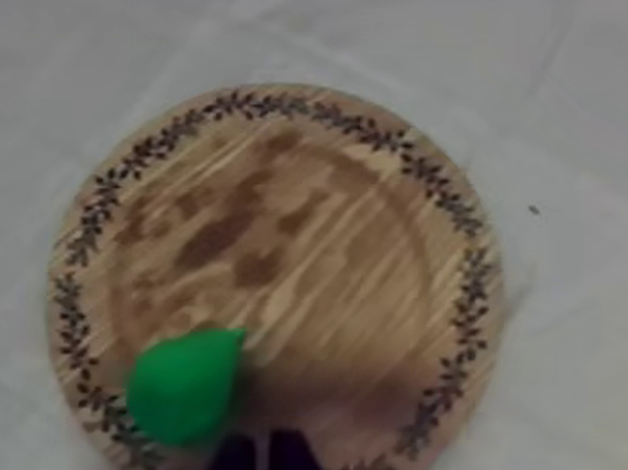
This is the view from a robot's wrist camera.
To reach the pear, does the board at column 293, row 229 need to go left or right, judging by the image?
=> left
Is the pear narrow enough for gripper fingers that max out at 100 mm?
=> yes
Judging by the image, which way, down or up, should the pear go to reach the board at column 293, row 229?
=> up
